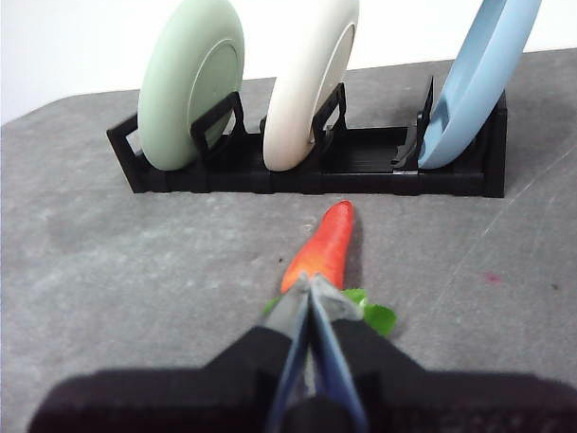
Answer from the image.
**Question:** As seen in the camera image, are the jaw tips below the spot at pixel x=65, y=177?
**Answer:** yes

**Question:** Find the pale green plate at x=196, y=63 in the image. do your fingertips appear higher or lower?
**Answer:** lower

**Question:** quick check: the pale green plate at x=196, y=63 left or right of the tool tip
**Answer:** left

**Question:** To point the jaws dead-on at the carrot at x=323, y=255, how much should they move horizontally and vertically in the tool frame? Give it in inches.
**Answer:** 0.4 to the right, then 2.6 down

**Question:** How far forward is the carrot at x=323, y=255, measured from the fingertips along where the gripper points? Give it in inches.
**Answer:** 5.7

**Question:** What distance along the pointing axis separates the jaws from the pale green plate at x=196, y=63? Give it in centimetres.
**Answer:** 30.4

